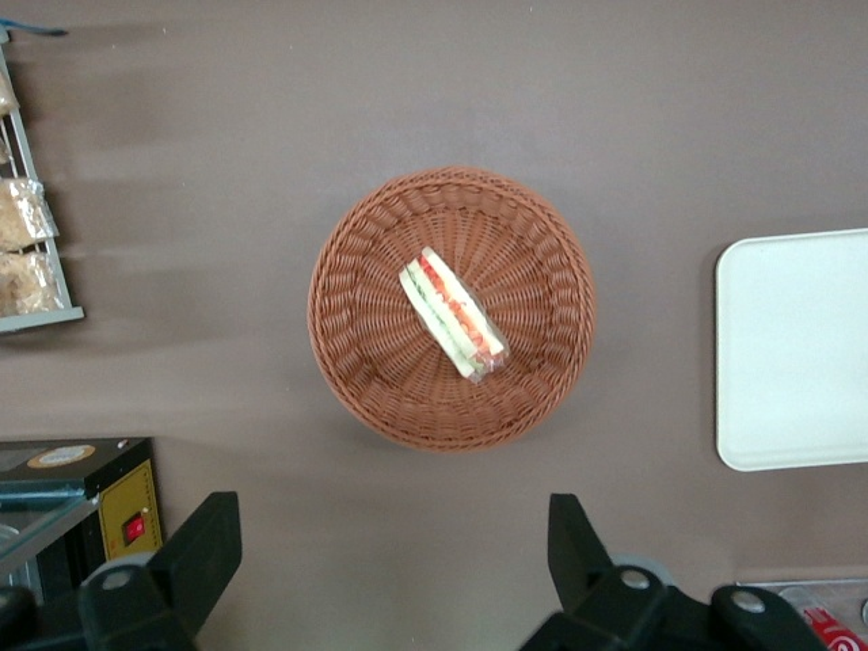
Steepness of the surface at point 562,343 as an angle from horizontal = 59°
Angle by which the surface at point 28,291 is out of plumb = 78°
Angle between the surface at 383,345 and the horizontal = 0°
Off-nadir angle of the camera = 8°
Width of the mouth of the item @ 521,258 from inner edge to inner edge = 0.274 meters
